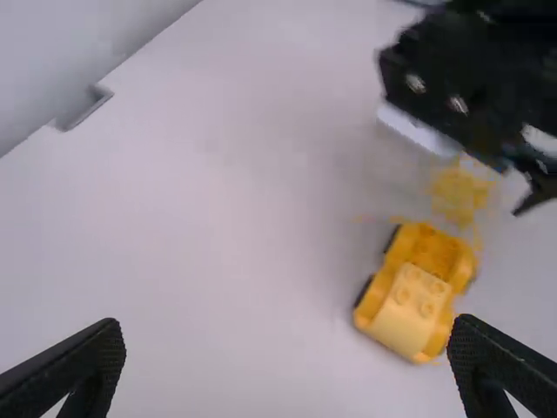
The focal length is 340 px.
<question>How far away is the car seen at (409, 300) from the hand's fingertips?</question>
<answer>About 0.136 meters</answer>
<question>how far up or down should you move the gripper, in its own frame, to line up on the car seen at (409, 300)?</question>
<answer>0.067 meters down</answer>
